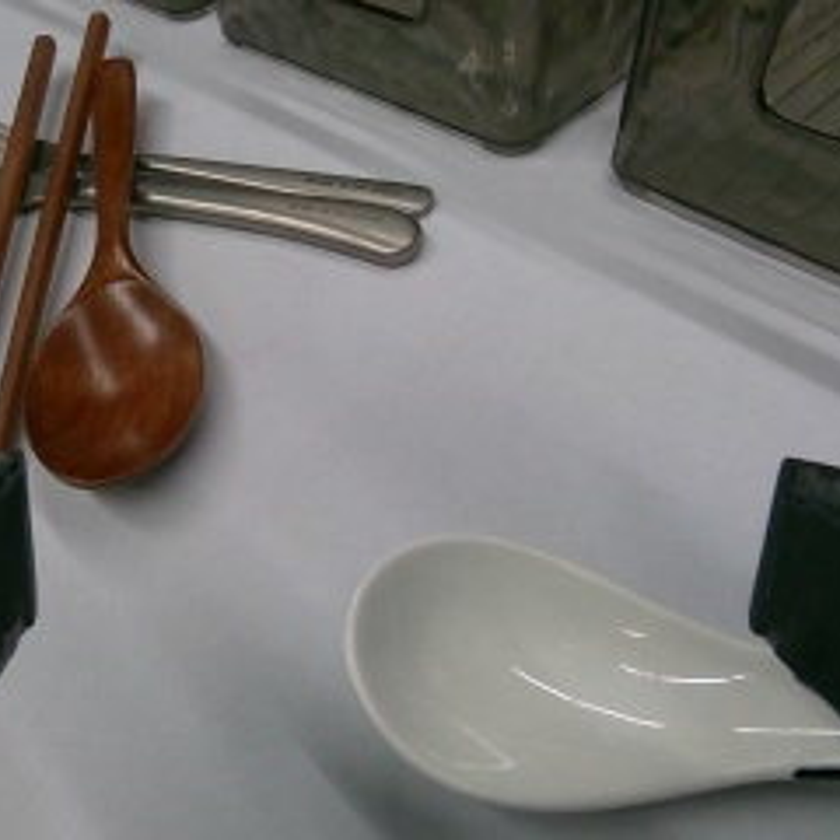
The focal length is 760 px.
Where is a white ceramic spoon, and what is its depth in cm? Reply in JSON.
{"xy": [547, 691], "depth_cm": 12.2}
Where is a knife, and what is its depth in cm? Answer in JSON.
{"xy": [369, 232], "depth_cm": 20.6}
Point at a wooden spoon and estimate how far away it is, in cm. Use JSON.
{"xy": [117, 376], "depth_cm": 17.1}
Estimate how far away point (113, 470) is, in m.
0.16
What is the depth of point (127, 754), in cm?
13.2
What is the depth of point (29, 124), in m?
0.26
